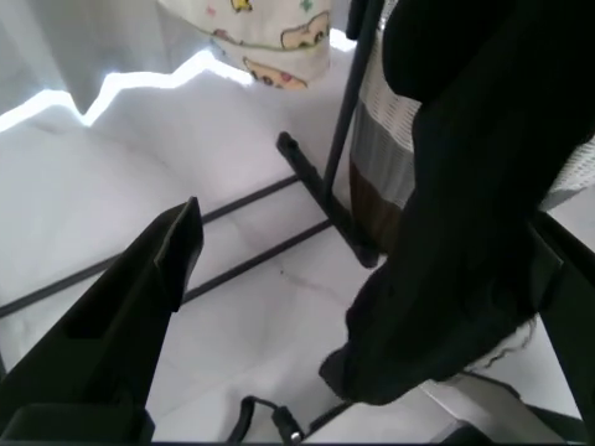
I need to know if point <154, 135> is closer than 600 mm to the camera. (yes/no) -> No
Work out how far point <20, 20> is from the camera's viewpoint. Tell me briefly. -> Depth: 958 mm.
Depth reading at point <305, 228>? Tell me briefly. -> Approximately 944 mm.
Estimate how far from the lens point <177, 192> is. Tell me briefly. -> Looks like 958 mm.
